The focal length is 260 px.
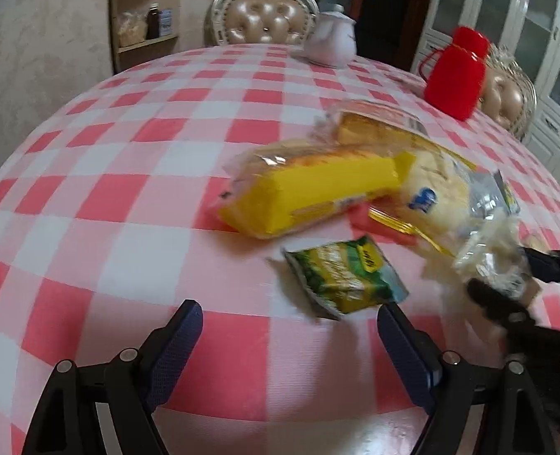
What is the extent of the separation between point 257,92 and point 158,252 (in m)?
0.295

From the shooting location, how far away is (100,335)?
0.108 metres

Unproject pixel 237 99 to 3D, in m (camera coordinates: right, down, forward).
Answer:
(-0.060, -0.175, 0.316)

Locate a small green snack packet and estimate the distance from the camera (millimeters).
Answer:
(347, 280), 127 millimeters

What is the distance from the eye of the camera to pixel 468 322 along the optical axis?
0.133 meters

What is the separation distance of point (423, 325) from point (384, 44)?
239.0 centimetres

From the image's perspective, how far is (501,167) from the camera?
1.059ft

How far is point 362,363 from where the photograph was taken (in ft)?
0.380

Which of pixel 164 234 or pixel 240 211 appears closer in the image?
pixel 240 211

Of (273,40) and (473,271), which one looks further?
(273,40)

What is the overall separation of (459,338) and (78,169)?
0.360 m

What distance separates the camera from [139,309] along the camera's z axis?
12.3 cm

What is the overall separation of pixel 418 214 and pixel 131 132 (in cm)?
29.9

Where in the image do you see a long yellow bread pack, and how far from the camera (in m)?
(314,193), 0.125 m

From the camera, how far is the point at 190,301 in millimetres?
108

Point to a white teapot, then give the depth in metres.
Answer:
[333, 42], 0.438 metres

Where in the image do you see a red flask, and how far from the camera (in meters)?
(455, 73), 0.383 meters

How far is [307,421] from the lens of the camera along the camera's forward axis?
0.095m

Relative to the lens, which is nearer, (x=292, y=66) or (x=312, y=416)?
(x=312, y=416)

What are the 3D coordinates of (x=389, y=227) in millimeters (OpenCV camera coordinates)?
(84, 0, 184)

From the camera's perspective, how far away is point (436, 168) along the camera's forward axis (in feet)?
0.527

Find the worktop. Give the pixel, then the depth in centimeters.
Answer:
[99, 180], 18.9 centimeters
